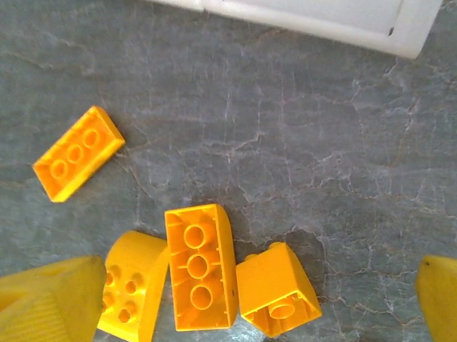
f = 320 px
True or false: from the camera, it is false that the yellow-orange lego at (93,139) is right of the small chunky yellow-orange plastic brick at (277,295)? True
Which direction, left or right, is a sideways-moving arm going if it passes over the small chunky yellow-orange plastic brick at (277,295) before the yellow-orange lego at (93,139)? Left
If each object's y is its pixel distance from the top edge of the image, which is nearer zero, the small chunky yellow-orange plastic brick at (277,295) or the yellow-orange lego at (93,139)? The yellow-orange lego
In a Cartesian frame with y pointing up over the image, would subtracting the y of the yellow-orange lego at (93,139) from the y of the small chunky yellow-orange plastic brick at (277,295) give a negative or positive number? Negative
